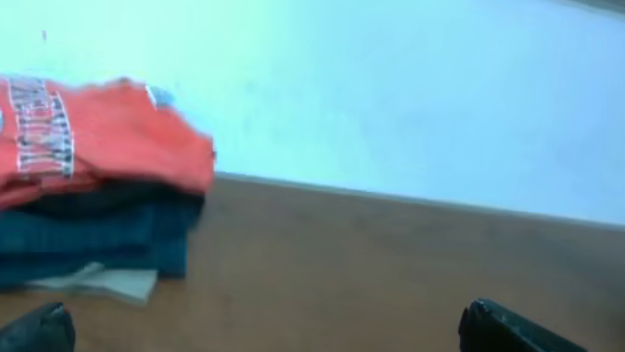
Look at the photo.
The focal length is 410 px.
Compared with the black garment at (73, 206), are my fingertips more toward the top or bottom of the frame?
bottom
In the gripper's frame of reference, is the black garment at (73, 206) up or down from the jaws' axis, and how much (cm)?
down by 11.0 cm
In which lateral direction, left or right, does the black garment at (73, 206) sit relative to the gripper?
left
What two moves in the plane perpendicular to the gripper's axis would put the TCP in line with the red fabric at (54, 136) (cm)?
left by 18.8 cm; down by 5.3 cm
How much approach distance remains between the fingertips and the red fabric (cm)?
26.5 cm
